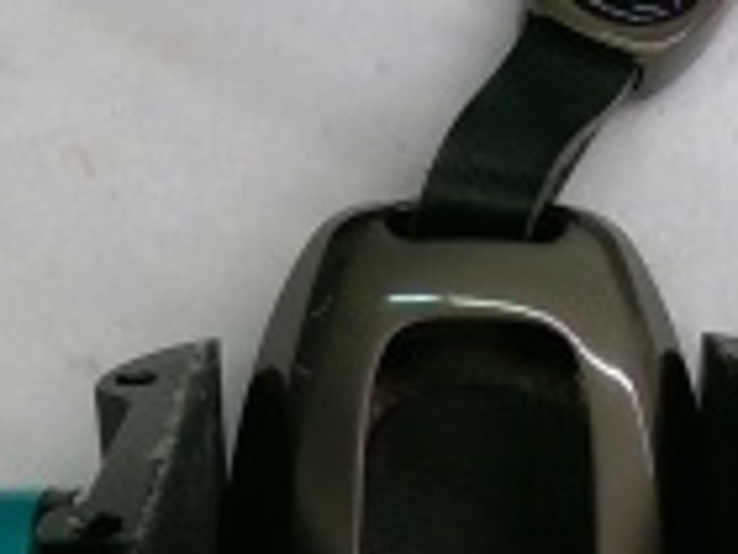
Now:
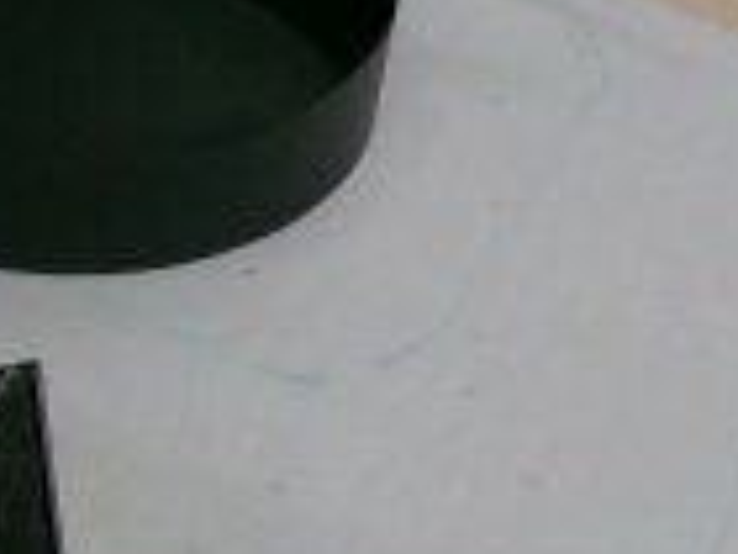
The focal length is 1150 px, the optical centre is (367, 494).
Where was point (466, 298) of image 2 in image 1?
out of view
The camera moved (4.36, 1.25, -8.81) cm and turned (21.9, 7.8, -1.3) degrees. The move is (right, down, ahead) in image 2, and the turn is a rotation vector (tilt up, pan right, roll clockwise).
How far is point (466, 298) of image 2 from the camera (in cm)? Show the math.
In image 1: out of view, so can't triangulate
Estimated depth ≈ 25.7 cm
